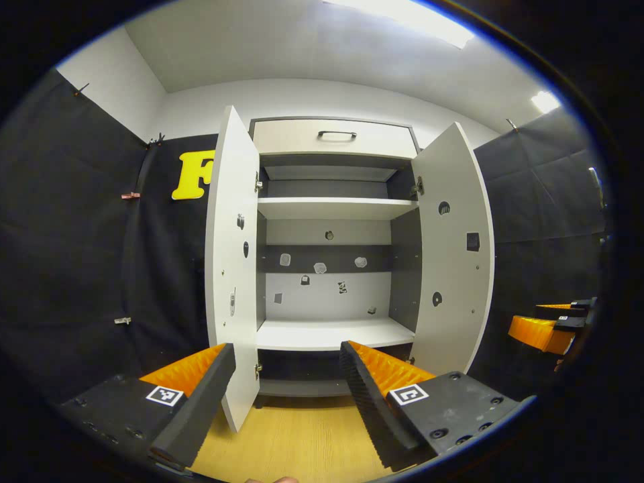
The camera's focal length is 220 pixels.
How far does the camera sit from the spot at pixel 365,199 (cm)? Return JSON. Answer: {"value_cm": 58.4}
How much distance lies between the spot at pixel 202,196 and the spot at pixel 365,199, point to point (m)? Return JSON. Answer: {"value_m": 0.727}
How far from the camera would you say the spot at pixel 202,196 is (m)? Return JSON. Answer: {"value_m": 0.857}
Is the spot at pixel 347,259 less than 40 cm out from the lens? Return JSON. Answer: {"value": false}
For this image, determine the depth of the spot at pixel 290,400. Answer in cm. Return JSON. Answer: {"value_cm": 57.0}
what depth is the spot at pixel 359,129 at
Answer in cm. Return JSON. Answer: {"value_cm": 57.5}
